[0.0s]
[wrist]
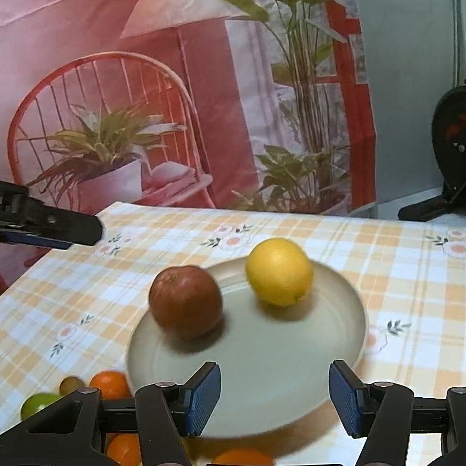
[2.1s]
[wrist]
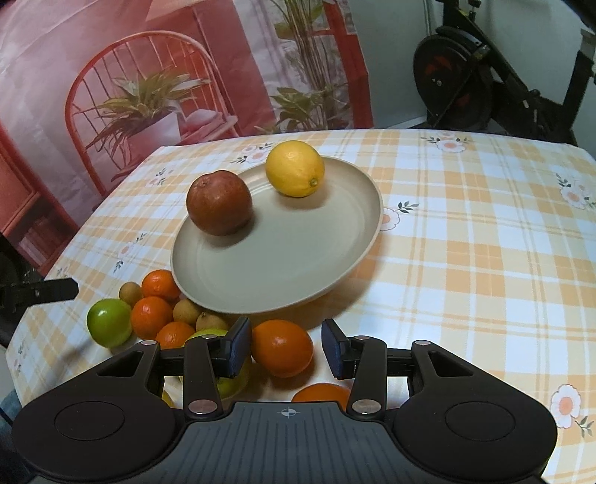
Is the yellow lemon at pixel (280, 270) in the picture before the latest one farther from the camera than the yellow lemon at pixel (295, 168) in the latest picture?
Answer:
yes
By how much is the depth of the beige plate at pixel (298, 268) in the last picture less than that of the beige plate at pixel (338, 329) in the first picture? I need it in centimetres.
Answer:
5.7
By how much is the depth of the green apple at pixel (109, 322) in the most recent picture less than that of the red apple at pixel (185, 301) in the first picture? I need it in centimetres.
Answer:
6.9
